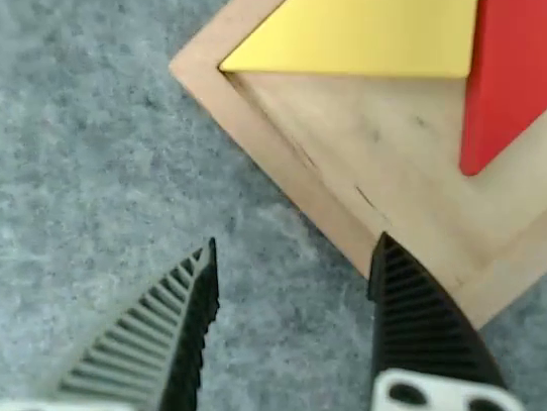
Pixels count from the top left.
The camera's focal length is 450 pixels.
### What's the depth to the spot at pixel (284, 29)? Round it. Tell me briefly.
In camera coordinates, the spot at pixel (284, 29) has a depth of 12 centimeters.

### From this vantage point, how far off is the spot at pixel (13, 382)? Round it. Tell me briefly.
The z-distance from the camera to the spot at pixel (13, 382) is 15 centimeters.

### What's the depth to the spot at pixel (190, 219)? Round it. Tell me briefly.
From where the picture was taken, the spot at pixel (190, 219) is about 14 centimeters away.

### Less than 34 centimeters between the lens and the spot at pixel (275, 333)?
Yes.

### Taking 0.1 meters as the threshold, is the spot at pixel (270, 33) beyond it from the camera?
Yes.

